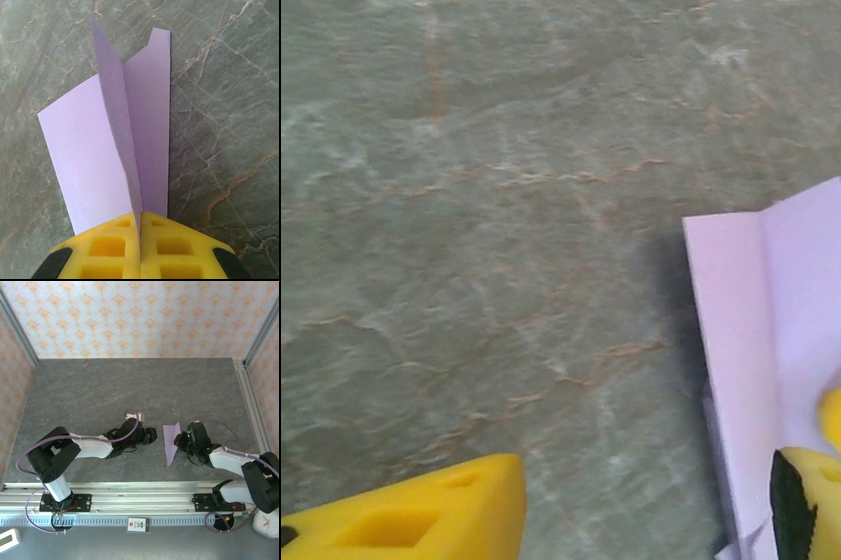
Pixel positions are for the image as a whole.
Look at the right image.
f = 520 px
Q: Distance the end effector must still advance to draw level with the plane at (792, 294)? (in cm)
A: ~10.3 cm
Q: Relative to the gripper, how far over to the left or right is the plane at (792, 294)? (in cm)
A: 5.4 cm right
